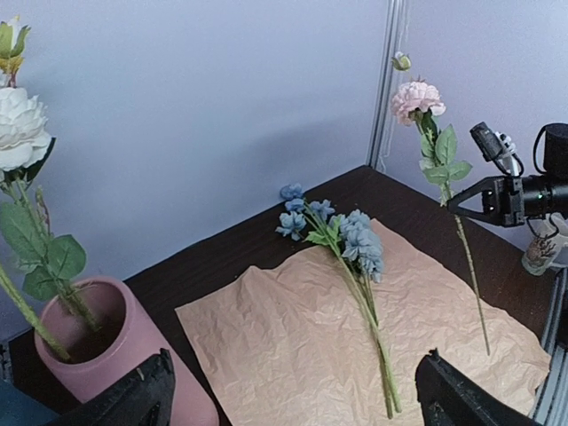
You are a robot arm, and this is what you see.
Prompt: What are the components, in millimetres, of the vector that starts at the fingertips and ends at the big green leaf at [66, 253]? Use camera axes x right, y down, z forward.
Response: [-163, -29, 77]

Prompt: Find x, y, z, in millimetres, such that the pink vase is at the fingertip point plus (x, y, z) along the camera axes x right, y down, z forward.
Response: [-107, 26, 79]

